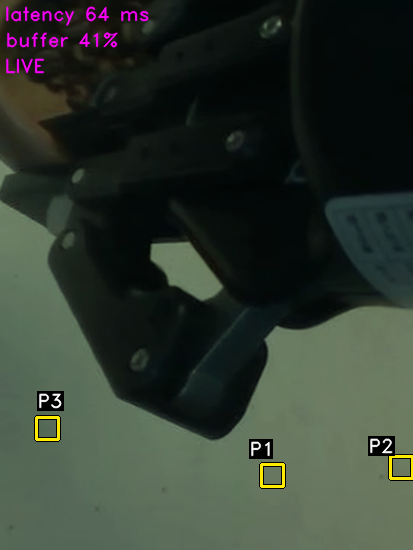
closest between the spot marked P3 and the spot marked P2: the spot marked P3
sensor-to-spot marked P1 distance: 0.476 m
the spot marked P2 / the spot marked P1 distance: 0.099 m
